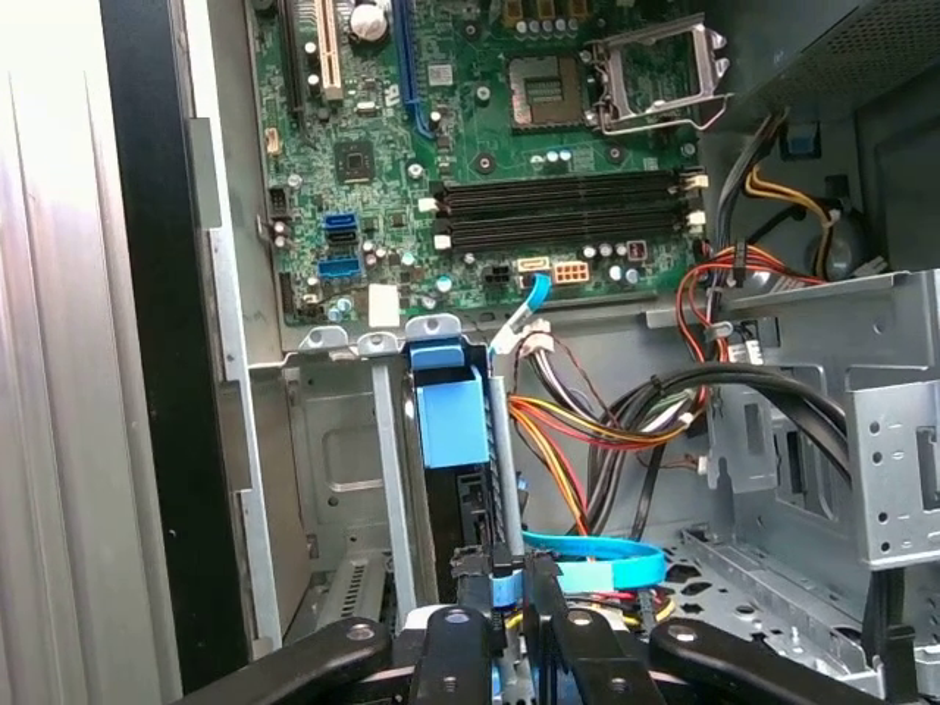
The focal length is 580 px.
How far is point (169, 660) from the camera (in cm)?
32.5
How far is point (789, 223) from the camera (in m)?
0.35
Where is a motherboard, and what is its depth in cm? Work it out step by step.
Location: (445, 169)
Opposite edges: (266, 163), (696, 163)
Span in the image = 696 − 266 = 430 px
Real span ≈ 24.3 cm
Depth = focal length × real span ÷ span in the image = 580 × 24.3 ÷ 430 = 32.8 cm
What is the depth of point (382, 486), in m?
0.34
